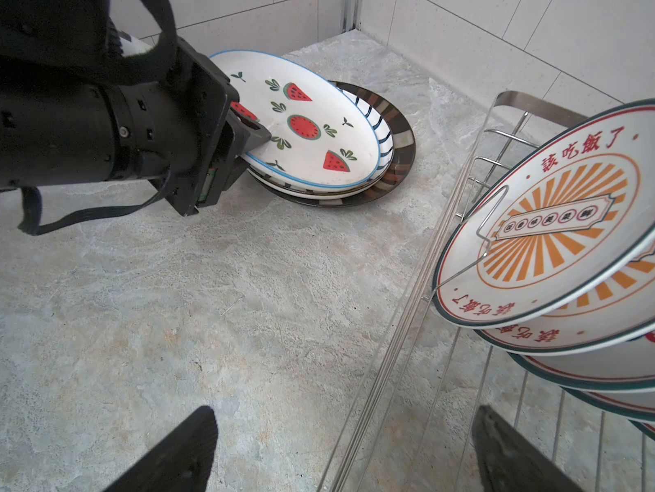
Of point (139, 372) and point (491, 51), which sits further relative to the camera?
point (491, 51)

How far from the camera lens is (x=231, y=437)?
208 millimetres

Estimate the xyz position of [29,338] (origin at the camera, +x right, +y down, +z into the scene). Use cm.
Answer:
(-25.7, 7.4, 24.2)

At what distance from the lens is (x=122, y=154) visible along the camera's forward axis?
0.544ft

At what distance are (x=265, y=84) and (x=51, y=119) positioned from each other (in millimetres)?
255

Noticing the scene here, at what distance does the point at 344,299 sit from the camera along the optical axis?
271 millimetres

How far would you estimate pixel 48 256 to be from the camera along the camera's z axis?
0.284 meters

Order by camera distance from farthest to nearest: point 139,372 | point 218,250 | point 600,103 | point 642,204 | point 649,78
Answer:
1. point 600,103
2. point 649,78
3. point 218,250
4. point 139,372
5. point 642,204

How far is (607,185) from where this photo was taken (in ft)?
0.555

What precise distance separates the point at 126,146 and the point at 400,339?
0.797 ft

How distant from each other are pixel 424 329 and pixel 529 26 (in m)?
0.431

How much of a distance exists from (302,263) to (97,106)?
0.615ft

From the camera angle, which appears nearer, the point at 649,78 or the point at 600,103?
the point at 649,78

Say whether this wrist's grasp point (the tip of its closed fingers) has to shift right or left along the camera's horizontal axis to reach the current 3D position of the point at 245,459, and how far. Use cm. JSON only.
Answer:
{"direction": "left", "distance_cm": 6.4}

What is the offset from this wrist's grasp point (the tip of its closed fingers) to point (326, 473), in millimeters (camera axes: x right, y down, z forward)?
(-2, 104, 107)

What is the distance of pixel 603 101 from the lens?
36.9 cm

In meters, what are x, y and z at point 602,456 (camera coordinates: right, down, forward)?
(0.228, 0.161, 0.207)

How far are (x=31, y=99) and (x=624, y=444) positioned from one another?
44.4cm

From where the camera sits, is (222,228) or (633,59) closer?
(222,228)

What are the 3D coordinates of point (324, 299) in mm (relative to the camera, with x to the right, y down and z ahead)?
(-2, 51, 270)

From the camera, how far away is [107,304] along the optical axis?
261 mm

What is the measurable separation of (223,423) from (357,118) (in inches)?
13.81

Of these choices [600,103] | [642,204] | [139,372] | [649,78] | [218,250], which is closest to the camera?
[642,204]

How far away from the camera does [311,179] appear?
29.8cm

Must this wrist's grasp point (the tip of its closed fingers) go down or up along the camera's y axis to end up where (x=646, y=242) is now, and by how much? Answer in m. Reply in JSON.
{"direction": "up", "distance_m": 0.058}

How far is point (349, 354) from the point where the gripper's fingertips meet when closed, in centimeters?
15.8

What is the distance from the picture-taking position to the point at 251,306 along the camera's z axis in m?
0.264
